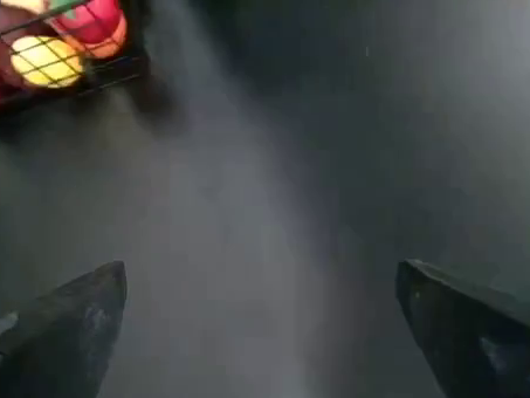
1. Robot gripper fingers open to 3 centimeters: is the yellow lemon-like fruit seen at (45, 59) narrow enough to fit between them? Write 1 for yes and 0 for no.
0
2. Does the yellow lemon-like fruit seen at (45, 59) have to shift right or left so it's in the horizontal middle of the photo?
Right
